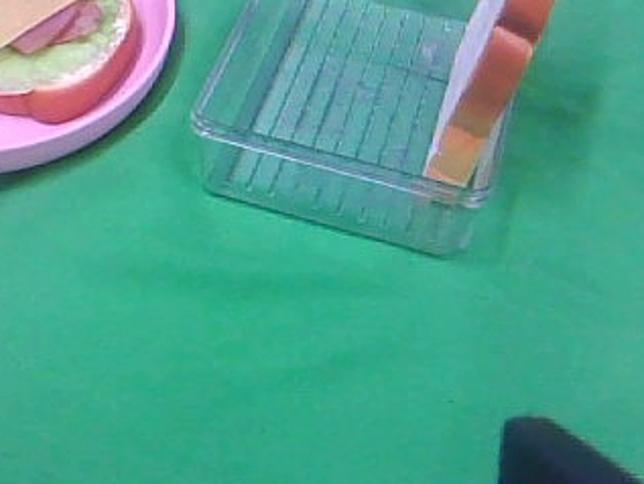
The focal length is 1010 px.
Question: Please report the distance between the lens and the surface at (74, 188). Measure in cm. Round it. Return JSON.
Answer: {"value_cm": 46}

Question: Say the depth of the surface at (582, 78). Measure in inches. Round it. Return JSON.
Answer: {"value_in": 22}

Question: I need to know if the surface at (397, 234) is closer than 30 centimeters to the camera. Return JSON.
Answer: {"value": false}

